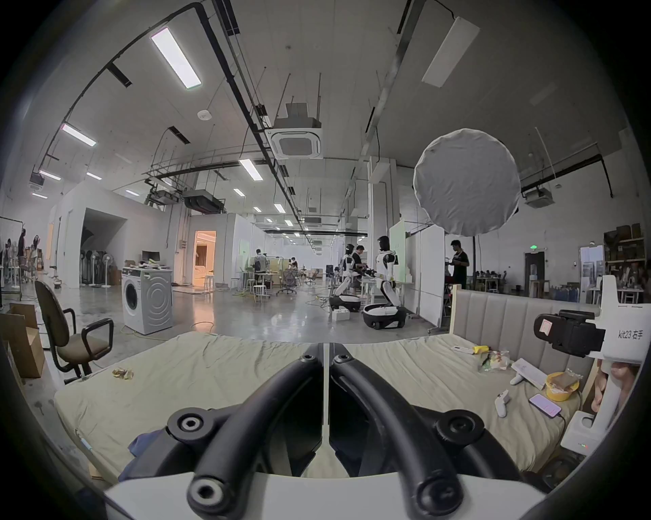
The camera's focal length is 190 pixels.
What distance is the surface at (175, 251) from the camera at? (Unit: meters) Reply in plain English. Answer: The camera is 5.80 m from the surface at (175, 251).
Find which of the surface at (200, 363) and the surface at (399, 305) lies farther from the camera. Reply in plain English. Answer: The surface at (399, 305) is deeper.
Say how far the surface at (200, 363) is from the surface at (196, 309). (Unit: meters) Reply in plain English. Answer: roughly 3.62 m
